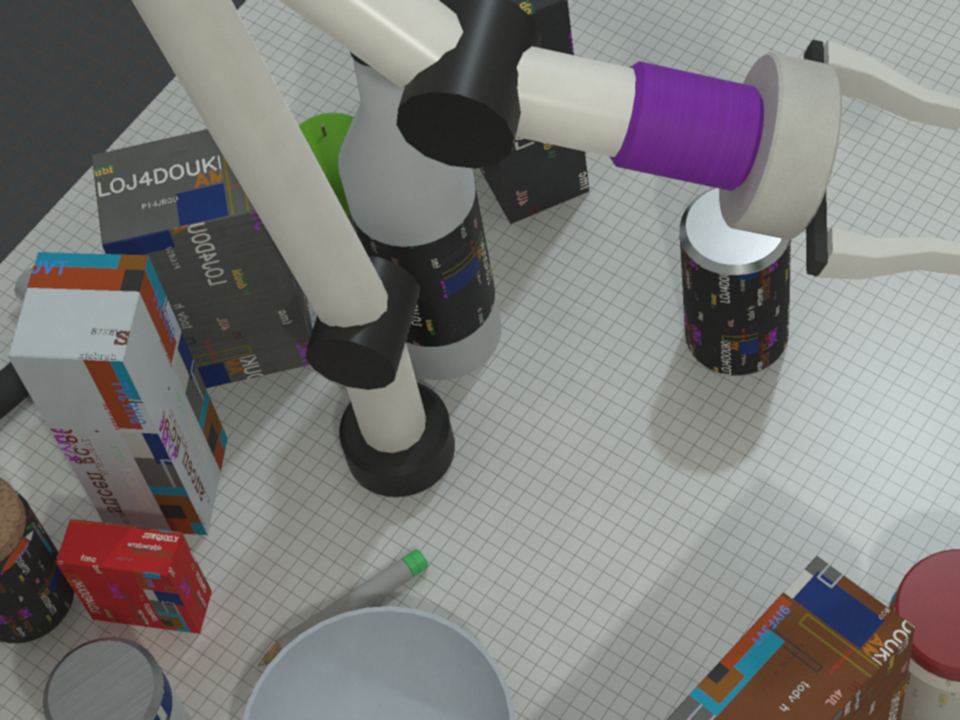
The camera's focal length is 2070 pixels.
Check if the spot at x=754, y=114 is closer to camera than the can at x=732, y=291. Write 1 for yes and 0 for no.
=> 1
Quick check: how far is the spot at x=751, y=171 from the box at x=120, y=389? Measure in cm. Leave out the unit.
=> 40
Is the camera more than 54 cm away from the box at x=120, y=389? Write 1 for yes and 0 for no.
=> 1
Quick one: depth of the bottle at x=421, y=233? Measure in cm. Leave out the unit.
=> 120
